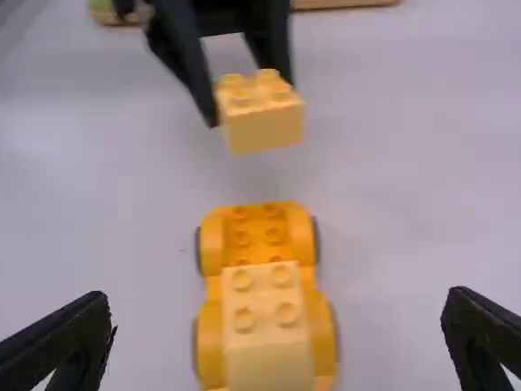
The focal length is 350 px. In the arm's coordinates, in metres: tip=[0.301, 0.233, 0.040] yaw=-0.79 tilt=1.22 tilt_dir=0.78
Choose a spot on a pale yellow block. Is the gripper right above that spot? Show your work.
Pale yellow block: at (268, 346)
Going straight down, the gripper lands at: (278, 359)
Gap right in the image ≈ -0.004 m
Gap up in the image ≈ 0.004 m
Image right, in the arm's axes = (cos(yaw), sin(yaw)) = (cos(-0.79), sin(-0.79)) = (0.704, -0.710)
Image up, in the arm's axes = (-sin(yaw), cos(yaw)) = (0.710, 0.704)
Move = gap right * image right + gap up * image up = -0.004 * (0.704, -0.710) + 0.004 * (0.710, 0.704) = (0.000, 0.006) m
Goal = tip + move = (0.301, 0.233) + (0.000, 0.006) = (0.301, 0.239) m
Length of the move = sqrt(0.000^2 + 0.006^2) = 0.006 m
Lined up (within 0.02 m)? 0.006 < 0.02, so yes
